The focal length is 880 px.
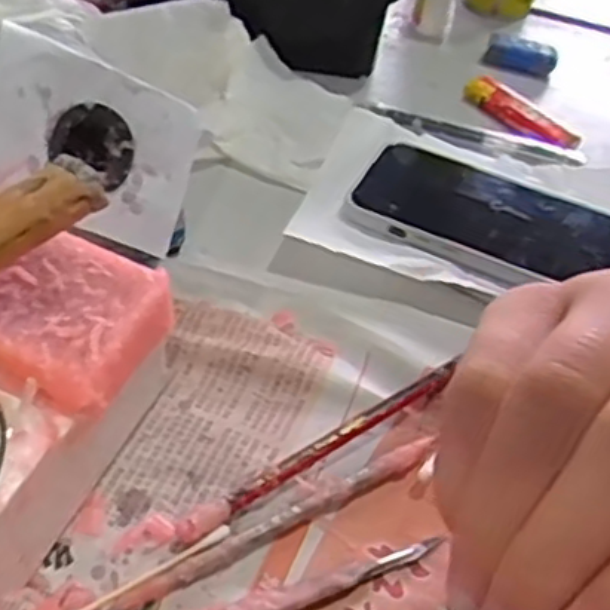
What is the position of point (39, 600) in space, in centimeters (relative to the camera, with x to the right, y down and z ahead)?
(-9.0, 10.0, 29.3)

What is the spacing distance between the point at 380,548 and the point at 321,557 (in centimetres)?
2.3

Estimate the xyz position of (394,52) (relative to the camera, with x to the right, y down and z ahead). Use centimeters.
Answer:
(6.4, -18.1, 63.3)

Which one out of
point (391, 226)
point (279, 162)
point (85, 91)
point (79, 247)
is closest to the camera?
point (79, 247)

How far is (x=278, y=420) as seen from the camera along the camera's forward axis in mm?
366

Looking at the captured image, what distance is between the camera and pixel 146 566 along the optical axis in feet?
1.022

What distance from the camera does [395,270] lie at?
42.8cm

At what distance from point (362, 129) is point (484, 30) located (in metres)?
0.217

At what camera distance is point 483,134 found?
0.548 meters

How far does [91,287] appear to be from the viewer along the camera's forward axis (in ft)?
1.050

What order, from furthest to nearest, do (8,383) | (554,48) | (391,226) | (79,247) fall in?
(554,48) → (391,226) → (79,247) → (8,383)

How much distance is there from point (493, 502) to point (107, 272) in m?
0.201

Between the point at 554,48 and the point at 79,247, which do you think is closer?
the point at 79,247

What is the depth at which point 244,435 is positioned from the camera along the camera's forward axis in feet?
1.171

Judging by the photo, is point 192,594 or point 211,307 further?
point 211,307

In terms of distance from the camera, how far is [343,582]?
1.016 ft

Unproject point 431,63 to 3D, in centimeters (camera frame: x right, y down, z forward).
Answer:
(9.0, -17.4, 63.4)

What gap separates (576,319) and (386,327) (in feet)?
0.756

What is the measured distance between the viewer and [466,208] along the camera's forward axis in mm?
468

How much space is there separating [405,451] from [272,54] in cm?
31.4

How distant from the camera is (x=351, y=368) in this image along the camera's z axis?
392mm

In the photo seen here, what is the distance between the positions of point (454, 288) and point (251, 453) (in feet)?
0.453

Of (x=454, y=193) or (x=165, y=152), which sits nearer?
(x=165, y=152)
